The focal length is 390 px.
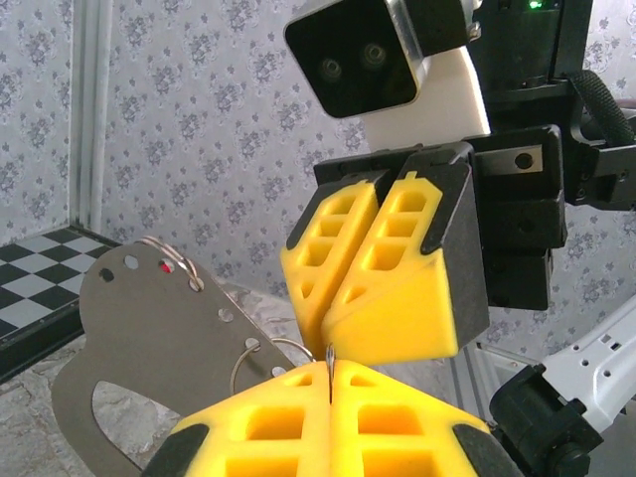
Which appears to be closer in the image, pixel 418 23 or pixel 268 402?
pixel 268 402

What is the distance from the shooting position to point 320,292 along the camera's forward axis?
0.114 meters

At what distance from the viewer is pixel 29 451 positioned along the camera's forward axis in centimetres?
34.0

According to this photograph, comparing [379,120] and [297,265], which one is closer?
[297,265]

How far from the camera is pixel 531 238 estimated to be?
142 mm

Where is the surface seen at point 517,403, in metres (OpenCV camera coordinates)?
(0.189, 0.160, 0.376)

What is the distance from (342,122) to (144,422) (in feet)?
1.652

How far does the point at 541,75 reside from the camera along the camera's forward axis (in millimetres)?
184

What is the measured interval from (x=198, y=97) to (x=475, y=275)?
2.177 ft

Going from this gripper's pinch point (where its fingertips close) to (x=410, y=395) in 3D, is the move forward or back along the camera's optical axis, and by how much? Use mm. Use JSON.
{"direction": "back", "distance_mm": 20}

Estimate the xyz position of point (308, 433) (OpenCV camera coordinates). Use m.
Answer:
(-0.002, 0.031, 0.062)

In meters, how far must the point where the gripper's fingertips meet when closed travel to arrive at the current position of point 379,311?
0.023

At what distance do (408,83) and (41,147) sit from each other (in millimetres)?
727

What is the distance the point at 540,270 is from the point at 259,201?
611 millimetres

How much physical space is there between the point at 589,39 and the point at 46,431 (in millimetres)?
806

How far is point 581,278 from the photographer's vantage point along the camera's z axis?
647mm

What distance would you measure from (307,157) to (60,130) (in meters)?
0.437

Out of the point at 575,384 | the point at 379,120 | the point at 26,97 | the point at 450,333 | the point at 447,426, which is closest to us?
the point at 447,426

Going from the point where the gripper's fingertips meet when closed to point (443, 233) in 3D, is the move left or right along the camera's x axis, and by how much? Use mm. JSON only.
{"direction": "right", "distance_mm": 32}

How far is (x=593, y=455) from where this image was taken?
51.8 cm

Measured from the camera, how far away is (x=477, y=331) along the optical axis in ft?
0.414

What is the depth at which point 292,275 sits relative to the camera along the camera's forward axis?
0.124 meters

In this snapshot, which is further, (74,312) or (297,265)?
(74,312)

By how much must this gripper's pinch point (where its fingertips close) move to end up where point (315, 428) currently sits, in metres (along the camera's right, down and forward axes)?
(-0.002, -0.004, -0.030)

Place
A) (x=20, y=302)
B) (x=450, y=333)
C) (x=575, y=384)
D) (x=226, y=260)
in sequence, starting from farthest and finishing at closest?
(x=226, y=260), (x=20, y=302), (x=575, y=384), (x=450, y=333)

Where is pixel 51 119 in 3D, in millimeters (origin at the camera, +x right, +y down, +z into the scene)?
(-461, -203, 654)

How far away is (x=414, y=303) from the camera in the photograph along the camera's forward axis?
0.104 metres
